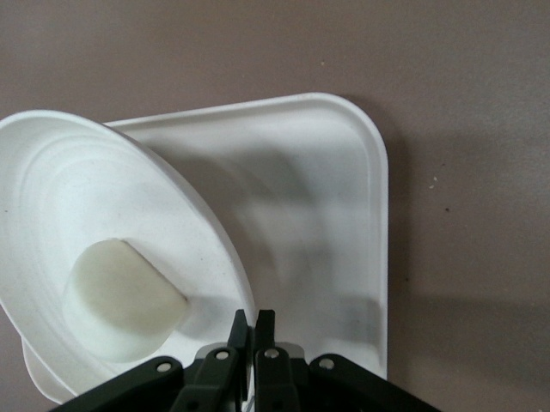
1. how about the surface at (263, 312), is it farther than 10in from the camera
No.
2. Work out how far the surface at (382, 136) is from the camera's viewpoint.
About 15.1cm.
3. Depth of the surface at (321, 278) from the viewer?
About 17.1cm.
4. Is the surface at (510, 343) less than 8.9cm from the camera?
No.
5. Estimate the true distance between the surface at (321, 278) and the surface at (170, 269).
About 8.2cm.
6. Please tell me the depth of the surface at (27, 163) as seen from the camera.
About 18.1cm.
